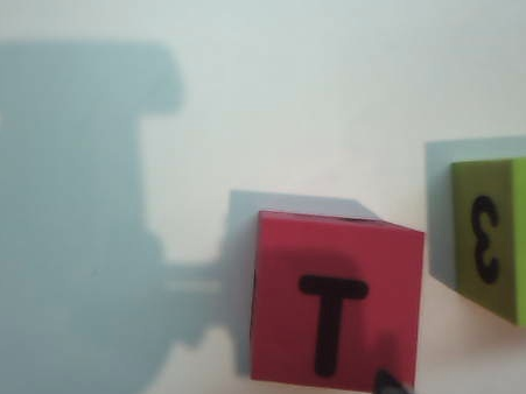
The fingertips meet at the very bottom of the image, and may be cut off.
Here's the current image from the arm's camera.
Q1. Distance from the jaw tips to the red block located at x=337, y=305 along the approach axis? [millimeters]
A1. Approx. 57 millimeters.

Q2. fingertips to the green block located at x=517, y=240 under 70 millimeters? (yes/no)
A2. No.

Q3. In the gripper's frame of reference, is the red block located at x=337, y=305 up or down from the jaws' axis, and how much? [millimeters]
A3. Down: 32 millimeters.

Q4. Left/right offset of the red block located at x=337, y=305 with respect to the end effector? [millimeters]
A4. Right: 46 millimeters.

